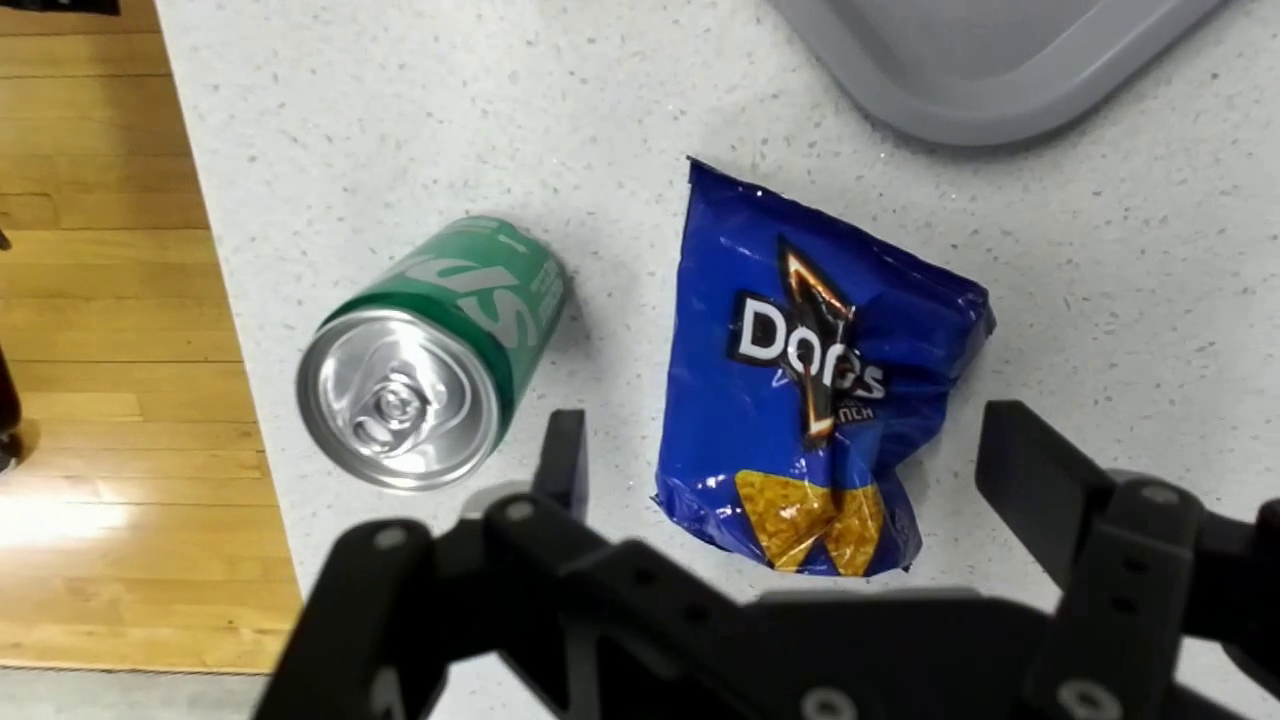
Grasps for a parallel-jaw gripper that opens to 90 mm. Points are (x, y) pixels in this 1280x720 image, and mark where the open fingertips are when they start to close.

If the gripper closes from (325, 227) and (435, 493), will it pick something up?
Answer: Yes

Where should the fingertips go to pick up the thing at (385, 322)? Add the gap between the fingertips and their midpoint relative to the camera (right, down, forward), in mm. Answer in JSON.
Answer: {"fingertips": [[329, 271], [538, 435]], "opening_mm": 77, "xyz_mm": [-62, 2, 217]}

